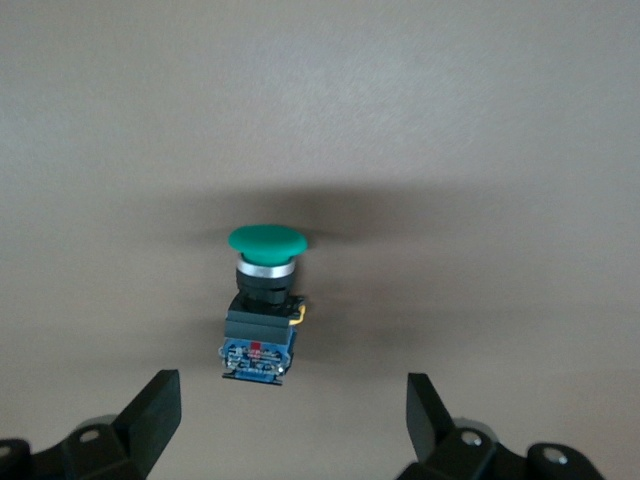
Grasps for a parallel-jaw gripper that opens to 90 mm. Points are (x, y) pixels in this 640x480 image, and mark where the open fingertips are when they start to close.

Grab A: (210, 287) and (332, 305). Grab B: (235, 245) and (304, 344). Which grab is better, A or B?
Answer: A

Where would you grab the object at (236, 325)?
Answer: [[218, 290], [324, 306]]

